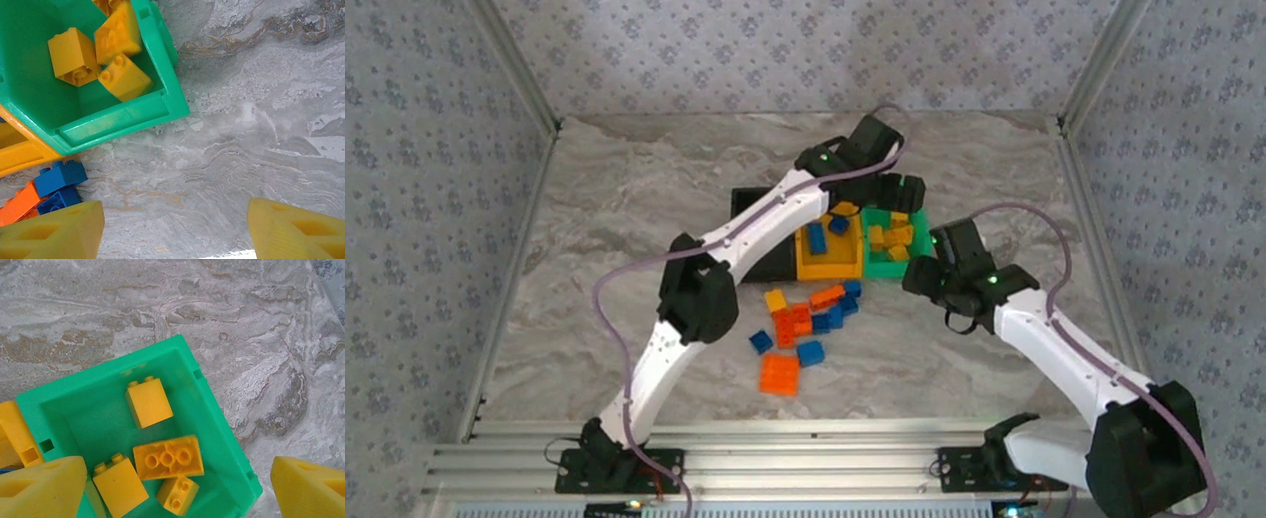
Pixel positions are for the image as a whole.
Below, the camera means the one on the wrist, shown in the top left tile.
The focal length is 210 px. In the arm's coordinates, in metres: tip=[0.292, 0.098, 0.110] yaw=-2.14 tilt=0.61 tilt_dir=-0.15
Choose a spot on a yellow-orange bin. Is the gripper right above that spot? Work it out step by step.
Yellow-orange bin: pixel (21, 153)
Where the gripper would land: (205, 181)
Gap right in the image ≈ -0.157 m
Gap up in the image ≈ 0.027 m
Image right, in the arm's axes = (cos(yaw), sin(yaw)) = (cos(-2.14), sin(-2.14)) = (-0.539, -0.842)
Image up, in the arm's axes = (-sin(yaw), cos(yaw)) = (0.842, -0.539)
Move = gap right × image right + gap up × image up = -0.157 × (-0.539, -0.842) + 0.027 × (0.842, -0.539) = (0.107, 0.118) m
Target = tip + move = (0.292, 0.098) + (0.107, 0.118) = (0.399, 0.216) m
Length of the move = √(0.107² + 0.118²) = 0.159 m
Lined up (within 0.02 m)? 0.159 ≥ 0.02, so no
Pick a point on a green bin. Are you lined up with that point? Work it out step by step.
Green bin: pixel (135, 110)
Where the gripper would land: (205, 181)
Gap right in the image ≈ -0.045 m
Gap up in the image ≈ 0.058 m
Image right, in the arm's axes = (cos(yaw), sin(yaw)) = (cos(-2.14), sin(-2.14)) = (-0.539, -0.842)
Image up, in the arm's axes = (-sin(yaw), cos(yaw)) = (0.842, -0.539)
Move = gap right × image right + gap up × image up = -0.045 × (-0.539, -0.842) + 0.058 × (0.842, -0.539) = (0.073, 0.007) m
Target = tip + move = (0.292, 0.098) + (0.073, 0.007) = (0.365, 0.105) m
Length of the move = √(0.073² + 0.007²) = 0.073 m
Lined up (within 0.02 m)? 0.073 ≥ 0.02, so no
